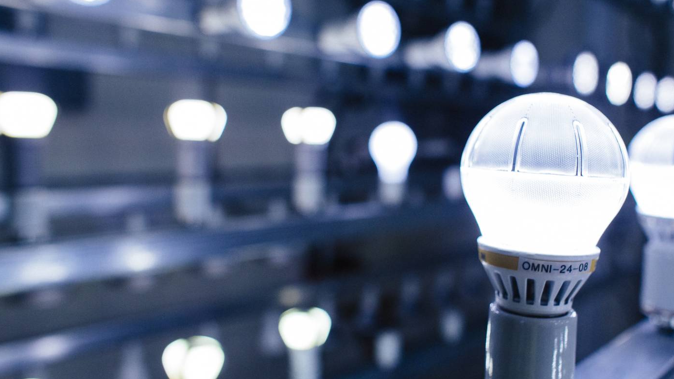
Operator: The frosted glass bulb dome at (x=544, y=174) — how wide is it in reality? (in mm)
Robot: About 60 millimeters.
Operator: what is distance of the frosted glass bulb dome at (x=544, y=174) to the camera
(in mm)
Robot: About 243 millimeters.
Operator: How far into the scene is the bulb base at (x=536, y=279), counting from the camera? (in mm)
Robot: About 248 millimeters.
